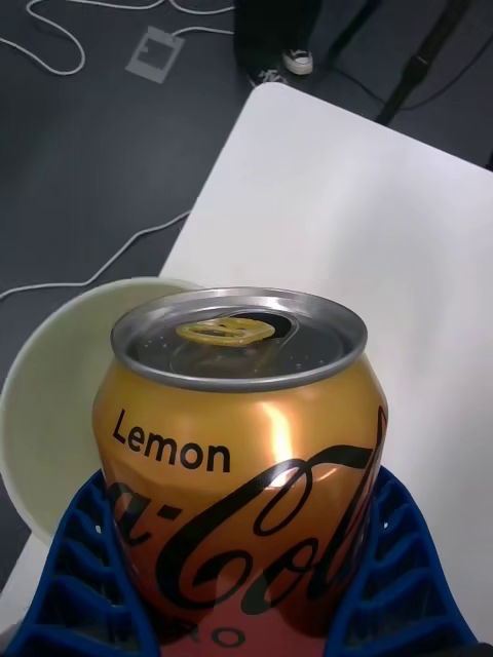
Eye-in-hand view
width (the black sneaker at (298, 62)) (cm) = 11.0
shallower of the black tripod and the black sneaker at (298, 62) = black tripod
